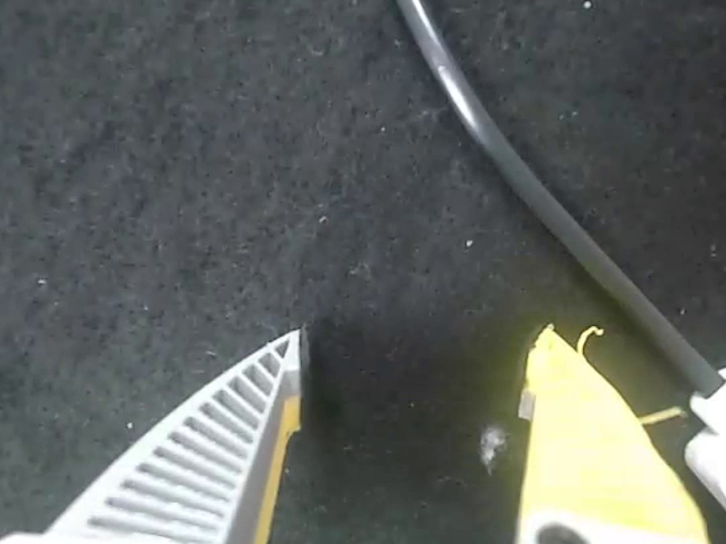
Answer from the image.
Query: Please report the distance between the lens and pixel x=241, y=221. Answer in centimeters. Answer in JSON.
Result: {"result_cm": 12.3}
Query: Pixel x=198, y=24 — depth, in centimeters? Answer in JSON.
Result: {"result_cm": 12.0}
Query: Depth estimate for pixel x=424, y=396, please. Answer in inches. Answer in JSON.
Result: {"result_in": 4.9}
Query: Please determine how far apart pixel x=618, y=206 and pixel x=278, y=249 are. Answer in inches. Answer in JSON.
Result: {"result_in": 2.7}
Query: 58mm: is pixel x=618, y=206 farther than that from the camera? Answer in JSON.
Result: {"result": true}
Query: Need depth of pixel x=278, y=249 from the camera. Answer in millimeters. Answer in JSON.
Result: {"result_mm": 123}
